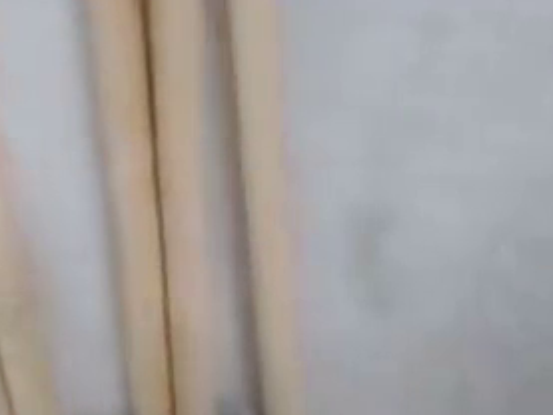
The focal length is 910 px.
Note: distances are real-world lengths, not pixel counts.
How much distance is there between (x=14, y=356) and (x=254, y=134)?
4.6 cm

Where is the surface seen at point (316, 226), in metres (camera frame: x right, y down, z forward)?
(0.005, 0.002, 0.118)

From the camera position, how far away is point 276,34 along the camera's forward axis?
0.352 ft

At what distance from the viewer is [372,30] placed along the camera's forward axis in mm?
108

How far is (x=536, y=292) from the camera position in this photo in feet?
0.39

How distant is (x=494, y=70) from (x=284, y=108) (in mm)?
24

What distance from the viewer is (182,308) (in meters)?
0.12

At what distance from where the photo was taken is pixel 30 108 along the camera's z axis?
0.11 metres

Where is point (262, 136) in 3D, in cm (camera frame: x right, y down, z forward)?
(-0.2, -0.9, 11.1)

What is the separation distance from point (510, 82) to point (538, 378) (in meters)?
0.04

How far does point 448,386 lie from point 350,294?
0.75 inches

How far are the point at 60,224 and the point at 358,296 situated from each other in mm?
41

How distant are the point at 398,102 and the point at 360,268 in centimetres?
2.2

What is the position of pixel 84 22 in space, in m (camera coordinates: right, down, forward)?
(-0.023, -0.022, 0.110)

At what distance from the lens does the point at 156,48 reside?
10.9cm

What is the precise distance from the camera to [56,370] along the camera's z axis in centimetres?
12.7

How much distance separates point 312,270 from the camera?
0.12 m

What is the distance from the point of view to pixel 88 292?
0.404 feet
